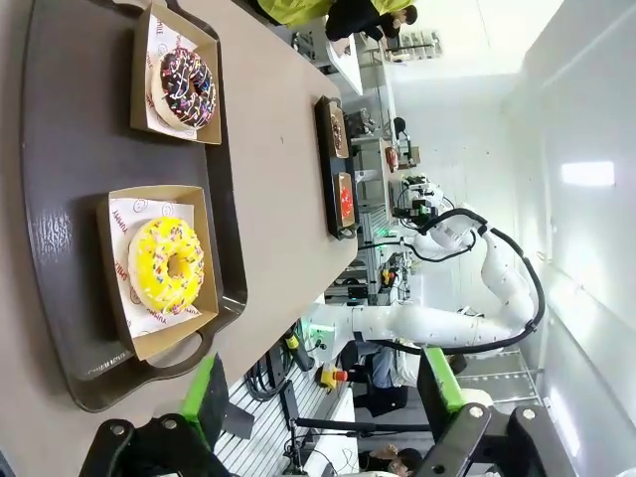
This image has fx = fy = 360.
**Question:** I'd like to know the distance between pixel 167,445 and pixel 605,326. Answer in centimeters. Digits only.
**Answer:** 356.3

**Question:** From where this photo was taken, how far away is pixel 435,97 (centimeters)? Digits only.
**Answer:** 410.2

**Question:** I wonder if pixel 244,345 is further away from the camera than pixel 167,445. Yes or no?
**Answer:** yes

**Question:** What's the straight distance from pixel 244,345 over to pixel 435,97 (centimeters)? Digits only.
**Answer:** 440.4

**Question:** Any idea how far pixel 88,367 is from pixel 531,368 (centimeters)? Digits only.
**Answer:** 529.2

**Question:** How far from the camera would you say pixel 88,367 is (centimeters)? Digits only.
**Answer:** 25.0

